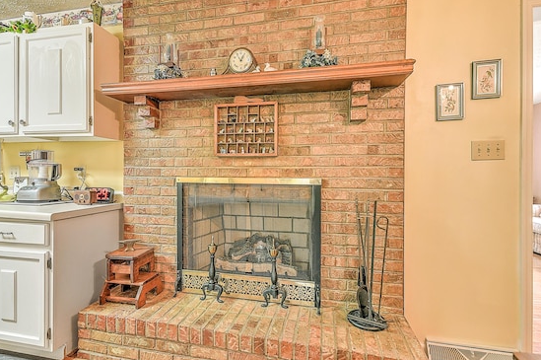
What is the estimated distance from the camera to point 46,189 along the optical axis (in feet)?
6.82

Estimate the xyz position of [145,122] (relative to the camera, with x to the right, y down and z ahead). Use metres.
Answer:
(-0.92, -0.42, 2.16)

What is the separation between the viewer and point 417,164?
1.89 m

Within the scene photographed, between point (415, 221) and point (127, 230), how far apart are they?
199cm

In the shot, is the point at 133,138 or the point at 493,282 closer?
the point at 493,282

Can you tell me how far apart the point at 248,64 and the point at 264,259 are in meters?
1.29

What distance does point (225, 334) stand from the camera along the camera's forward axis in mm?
1618

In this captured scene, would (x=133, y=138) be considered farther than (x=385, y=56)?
Yes

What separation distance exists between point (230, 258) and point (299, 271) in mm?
482

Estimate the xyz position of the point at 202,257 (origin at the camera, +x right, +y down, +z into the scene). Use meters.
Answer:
(-0.49, 0.55, 2.13)

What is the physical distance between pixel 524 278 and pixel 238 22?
2.34 m

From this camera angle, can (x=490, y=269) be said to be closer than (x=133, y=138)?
Yes

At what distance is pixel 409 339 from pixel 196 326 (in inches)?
44.6

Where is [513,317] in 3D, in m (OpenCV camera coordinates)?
(1.40, 0.79, 1.84)

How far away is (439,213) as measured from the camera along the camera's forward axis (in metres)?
1.89

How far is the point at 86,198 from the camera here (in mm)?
2095

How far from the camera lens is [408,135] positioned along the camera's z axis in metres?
1.89

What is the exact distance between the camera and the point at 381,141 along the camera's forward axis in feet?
6.21

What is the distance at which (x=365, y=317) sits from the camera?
1.74 m

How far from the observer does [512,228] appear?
1.83 meters

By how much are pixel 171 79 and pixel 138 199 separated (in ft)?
3.04
